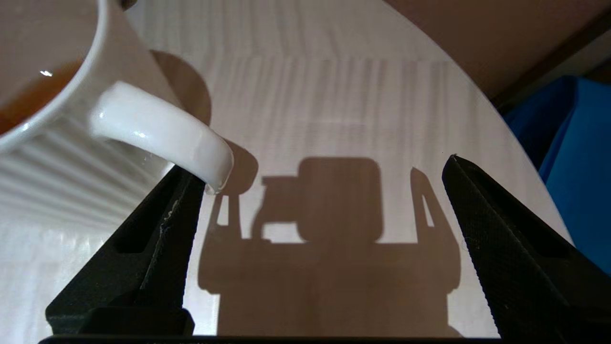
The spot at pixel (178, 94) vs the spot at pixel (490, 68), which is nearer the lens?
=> the spot at pixel (178, 94)
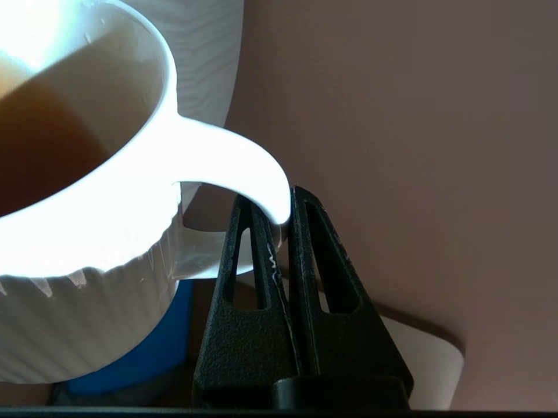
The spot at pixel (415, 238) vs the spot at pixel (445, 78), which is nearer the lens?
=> the spot at pixel (445, 78)
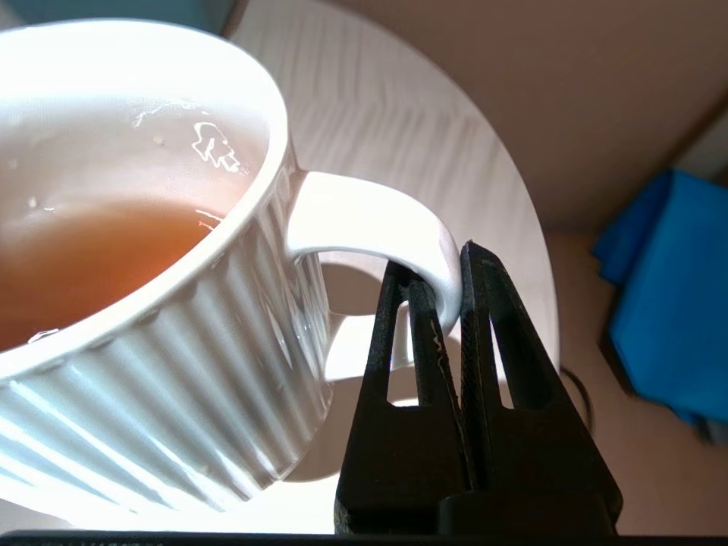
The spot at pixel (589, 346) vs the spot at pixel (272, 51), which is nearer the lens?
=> the spot at pixel (272, 51)
